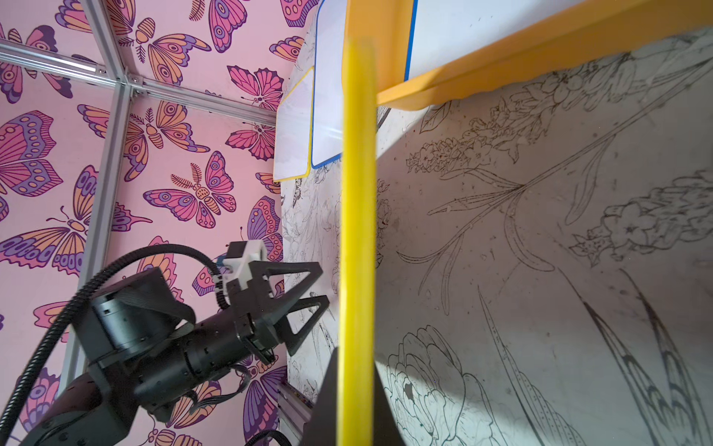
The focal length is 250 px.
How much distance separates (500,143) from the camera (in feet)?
0.588

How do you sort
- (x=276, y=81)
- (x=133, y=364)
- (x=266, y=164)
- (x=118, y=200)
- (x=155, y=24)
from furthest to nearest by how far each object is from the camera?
(x=266, y=164) > (x=276, y=81) > (x=118, y=200) > (x=155, y=24) > (x=133, y=364)

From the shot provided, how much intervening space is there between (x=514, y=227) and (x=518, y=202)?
0.052 ft

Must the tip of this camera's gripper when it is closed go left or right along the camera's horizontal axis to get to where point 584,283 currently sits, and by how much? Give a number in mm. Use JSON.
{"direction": "right", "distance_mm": 127}

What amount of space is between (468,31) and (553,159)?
0.360 feet

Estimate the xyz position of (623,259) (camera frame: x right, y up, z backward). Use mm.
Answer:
(135, -19, -124)

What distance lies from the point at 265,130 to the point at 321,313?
0.664 metres

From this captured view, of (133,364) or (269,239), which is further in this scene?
(269,239)

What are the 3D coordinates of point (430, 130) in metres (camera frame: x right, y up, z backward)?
(0.076, 0.078, -0.237)

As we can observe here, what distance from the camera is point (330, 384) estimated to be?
7.2 centimetres

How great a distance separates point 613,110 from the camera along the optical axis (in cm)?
12.9

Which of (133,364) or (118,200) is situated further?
(118,200)

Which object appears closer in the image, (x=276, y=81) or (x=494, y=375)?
(x=494, y=375)

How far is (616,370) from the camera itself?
12.4cm

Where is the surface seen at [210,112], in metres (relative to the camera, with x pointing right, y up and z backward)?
(-0.420, 0.299, -0.752)

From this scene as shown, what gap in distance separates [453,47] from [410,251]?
16.8 centimetres

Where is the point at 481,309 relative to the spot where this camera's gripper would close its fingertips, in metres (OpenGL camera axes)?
(0.096, -0.012, -0.091)

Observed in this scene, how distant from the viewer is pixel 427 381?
0.741 feet

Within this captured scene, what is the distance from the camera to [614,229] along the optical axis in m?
0.127

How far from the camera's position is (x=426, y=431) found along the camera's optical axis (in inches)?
8.83

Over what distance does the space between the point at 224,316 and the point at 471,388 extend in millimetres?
244

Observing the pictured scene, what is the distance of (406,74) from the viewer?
250 mm

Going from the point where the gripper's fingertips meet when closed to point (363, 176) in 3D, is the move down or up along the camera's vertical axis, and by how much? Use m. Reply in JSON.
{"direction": "up", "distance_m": 0.059}

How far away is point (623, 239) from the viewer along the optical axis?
0.124 m

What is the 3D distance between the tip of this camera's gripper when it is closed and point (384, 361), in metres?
0.211

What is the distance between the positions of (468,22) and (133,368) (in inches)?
15.98

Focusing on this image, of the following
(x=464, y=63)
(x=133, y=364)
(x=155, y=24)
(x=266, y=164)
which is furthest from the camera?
(x=266, y=164)
